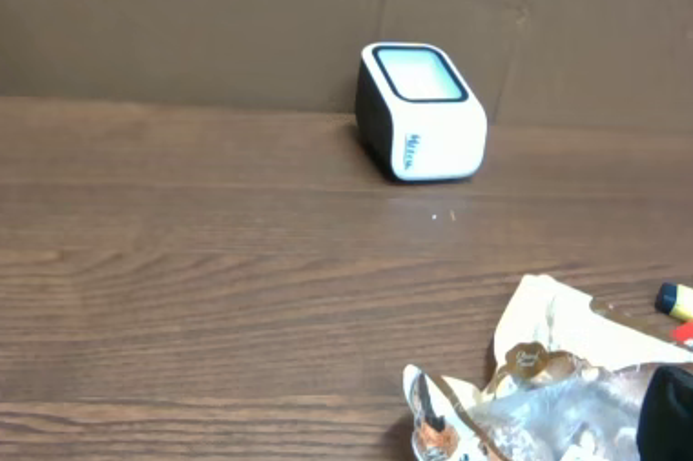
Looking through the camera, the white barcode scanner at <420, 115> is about 487 millimeters away.
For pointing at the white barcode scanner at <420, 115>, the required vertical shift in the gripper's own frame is down.
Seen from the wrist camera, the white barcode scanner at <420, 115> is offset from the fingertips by 97 millimeters right.
